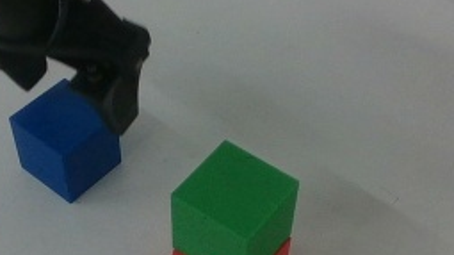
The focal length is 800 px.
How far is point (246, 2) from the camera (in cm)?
68.5
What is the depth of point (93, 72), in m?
0.442
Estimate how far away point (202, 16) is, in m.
0.671
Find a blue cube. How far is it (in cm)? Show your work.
Pixel: (68, 148)
Edges: (28, 105), (97, 181)
Apparent span = √((97 − 28)² + (181 − 105)²) = 103 px
Real span ≈ 6.8 cm
Distance from the camera = focal length × real span ÷ apparent span = 800 × 6.8 ÷ 103 = 52.8 cm
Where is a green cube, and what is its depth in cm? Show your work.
Pixel: (234, 198)
Edges: (185, 181), (280, 244)
Apparent span = √((280 − 185)² + (244 − 181)²) = 114 px
Real span ≈ 6.5 cm
Distance from the camera = focal length × real span ÷ apparent span = 800 × 6.5 ÷ 114 = 45.6 cm
